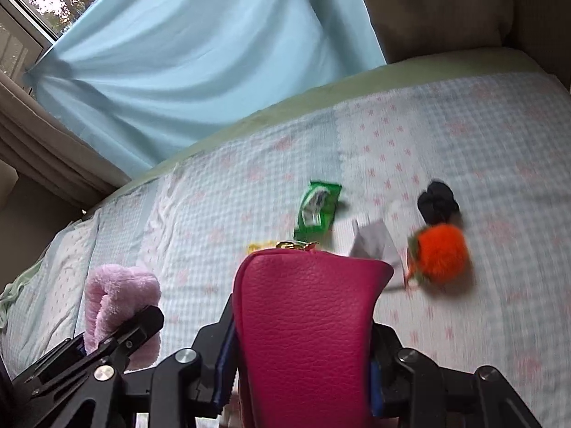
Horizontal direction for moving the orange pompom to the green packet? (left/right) left
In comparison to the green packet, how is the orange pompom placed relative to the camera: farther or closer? closer
